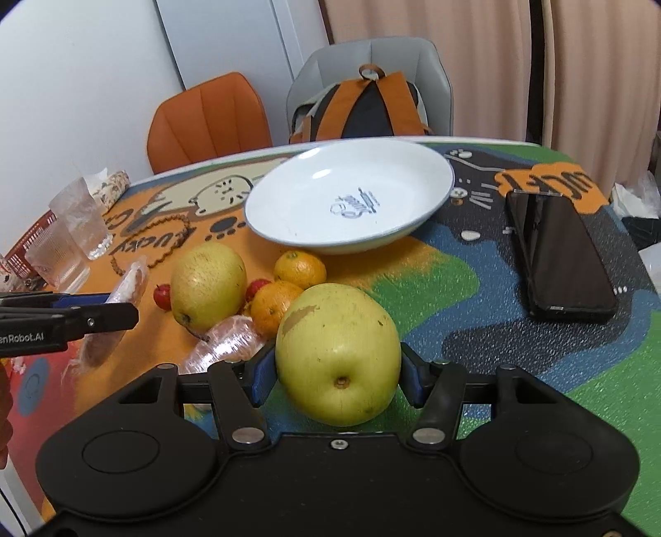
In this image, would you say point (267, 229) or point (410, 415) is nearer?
point (410, 415)

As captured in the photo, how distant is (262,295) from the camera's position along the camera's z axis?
201mm

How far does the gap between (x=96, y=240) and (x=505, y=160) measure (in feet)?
2.051

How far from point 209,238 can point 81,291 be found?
0.237 meters

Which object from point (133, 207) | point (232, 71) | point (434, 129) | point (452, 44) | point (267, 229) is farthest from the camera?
point (452, 44)

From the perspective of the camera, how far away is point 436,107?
2.090 ft

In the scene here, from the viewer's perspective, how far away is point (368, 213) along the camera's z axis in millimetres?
300

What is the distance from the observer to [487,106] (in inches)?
48.10

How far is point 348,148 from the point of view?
14.15 inches

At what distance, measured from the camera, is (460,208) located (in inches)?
11.36

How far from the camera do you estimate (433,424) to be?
0.202ft

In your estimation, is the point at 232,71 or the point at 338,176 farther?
the point at 232,71

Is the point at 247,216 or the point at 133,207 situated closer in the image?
the point at 247,216

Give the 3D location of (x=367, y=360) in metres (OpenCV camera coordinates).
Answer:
(0.010, 0.032, 0.109)

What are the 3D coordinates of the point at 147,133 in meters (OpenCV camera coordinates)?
(-0.731, -0.531, 0.921)

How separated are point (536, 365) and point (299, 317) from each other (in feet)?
0.498

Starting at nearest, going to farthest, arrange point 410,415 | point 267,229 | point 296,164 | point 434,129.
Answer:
1. point 410,415
2. point 267,229
3. point 296,164
4. point 434,129

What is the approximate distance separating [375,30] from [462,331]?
148.6 cm

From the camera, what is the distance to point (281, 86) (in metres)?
0.971

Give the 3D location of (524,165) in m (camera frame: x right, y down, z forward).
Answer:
(0.242, -0.141, 0.333)

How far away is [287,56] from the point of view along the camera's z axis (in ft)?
2.924

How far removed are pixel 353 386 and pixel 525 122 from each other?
1649 mm

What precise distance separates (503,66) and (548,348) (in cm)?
149.1
